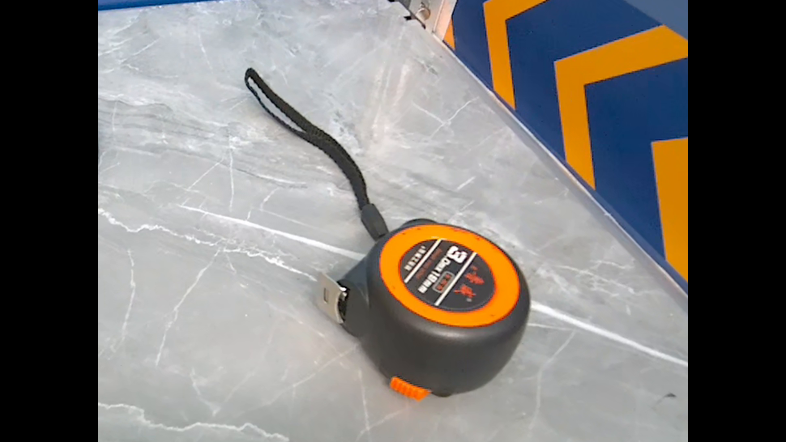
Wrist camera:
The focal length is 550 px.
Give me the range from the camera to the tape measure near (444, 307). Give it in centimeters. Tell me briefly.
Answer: 20 cm from the camera.
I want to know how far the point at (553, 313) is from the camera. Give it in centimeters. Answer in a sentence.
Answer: It's 26 cm away.
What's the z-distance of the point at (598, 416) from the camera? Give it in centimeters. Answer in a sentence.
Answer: It's 23 cm away.
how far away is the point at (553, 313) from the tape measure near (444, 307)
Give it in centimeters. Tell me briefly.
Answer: Roughly 8 cm.
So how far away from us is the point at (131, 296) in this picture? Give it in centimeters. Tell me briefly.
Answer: Estimated at 20 cm.
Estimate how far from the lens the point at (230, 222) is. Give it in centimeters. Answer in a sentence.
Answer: It's roughly 25 cm from the lens.
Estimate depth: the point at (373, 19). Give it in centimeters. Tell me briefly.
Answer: Depth: 41 cm.
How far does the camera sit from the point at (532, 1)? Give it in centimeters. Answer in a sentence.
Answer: I'd estimate 43 cm.
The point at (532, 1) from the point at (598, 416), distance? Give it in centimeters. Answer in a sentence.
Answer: It's about 28 cm.
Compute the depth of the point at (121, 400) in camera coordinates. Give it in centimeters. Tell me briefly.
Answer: Around 17 cm.
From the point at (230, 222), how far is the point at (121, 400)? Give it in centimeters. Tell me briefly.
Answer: 10 cm or so.
